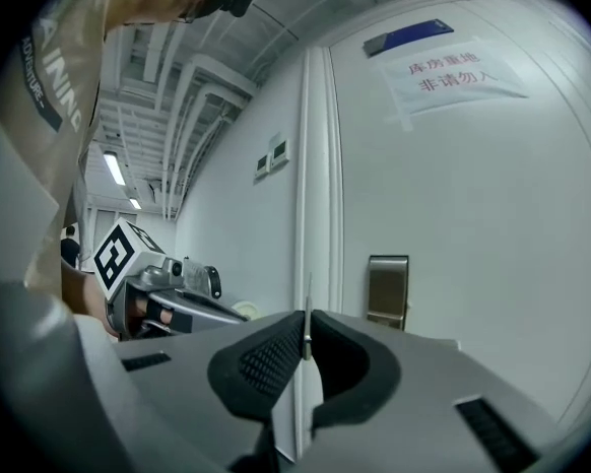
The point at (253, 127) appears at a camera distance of 73.9 cm.
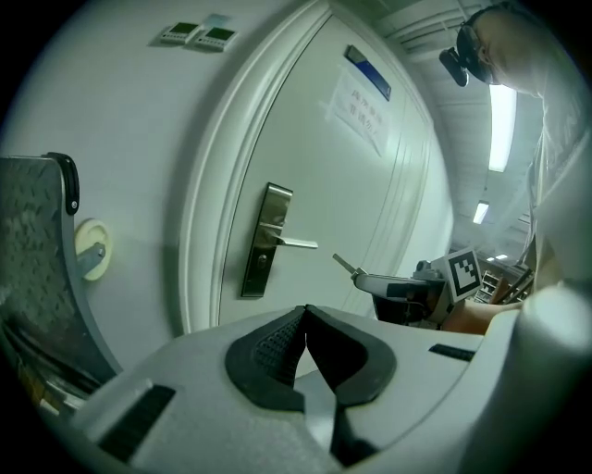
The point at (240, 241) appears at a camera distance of 34.2 cm.
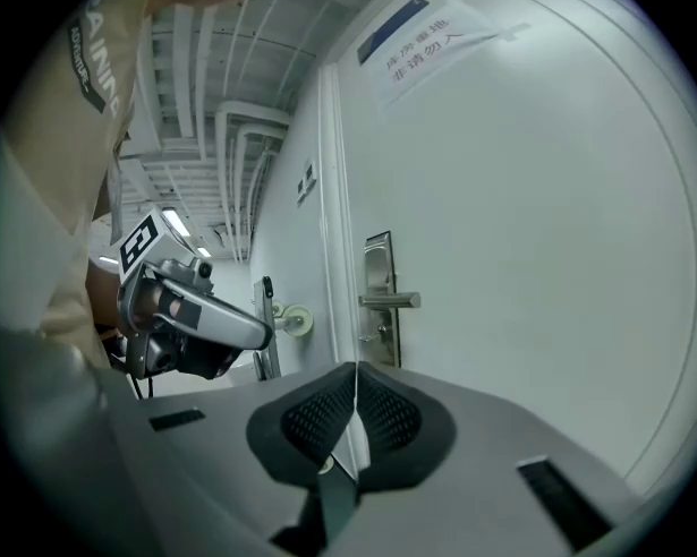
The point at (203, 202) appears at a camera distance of 205.8 cm.
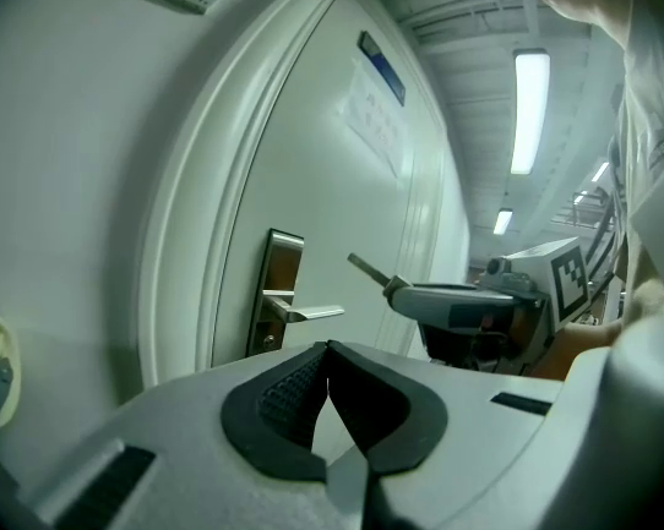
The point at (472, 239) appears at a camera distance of 317.3 cm.
